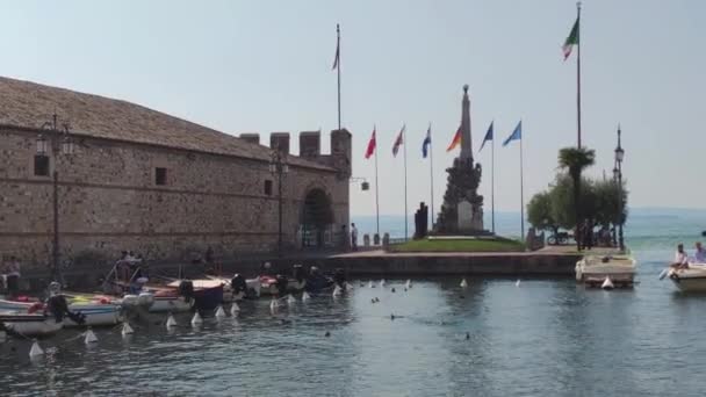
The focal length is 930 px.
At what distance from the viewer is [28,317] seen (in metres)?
23.9

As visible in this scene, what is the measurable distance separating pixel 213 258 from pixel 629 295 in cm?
1951

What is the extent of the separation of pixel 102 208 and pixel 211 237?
28.9ft

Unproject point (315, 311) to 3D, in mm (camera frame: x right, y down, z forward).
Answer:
(-1302, 3907, 31969)

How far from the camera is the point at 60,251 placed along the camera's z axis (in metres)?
37.1

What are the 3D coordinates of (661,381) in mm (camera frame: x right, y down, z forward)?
(6151, 3649, 18484)

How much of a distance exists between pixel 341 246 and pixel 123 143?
23.4 m

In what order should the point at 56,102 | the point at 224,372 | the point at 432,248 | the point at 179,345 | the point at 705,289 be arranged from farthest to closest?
the point at 432,248, the point at 56,102, the point at 705,289, the point at 179,345, the point at 224,372

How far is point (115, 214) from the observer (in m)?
40.6

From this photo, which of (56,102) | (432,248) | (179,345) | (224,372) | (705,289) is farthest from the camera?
(432,248)

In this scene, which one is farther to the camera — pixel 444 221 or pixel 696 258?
pixel 444 221

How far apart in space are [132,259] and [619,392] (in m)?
22.9

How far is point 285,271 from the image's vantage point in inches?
1660

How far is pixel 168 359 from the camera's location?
848 inches

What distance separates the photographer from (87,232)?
127ft

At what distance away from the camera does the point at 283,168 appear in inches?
1746

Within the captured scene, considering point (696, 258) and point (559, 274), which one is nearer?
point (696, 258)

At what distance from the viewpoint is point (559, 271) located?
46.6 m

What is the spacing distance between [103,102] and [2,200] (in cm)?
1374

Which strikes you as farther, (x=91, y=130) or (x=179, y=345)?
(x=91, y=130)

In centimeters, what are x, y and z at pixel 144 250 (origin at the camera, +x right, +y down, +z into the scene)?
(-958, 237, 4256)

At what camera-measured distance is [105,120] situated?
43031mm

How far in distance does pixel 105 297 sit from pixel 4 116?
11.3 meters
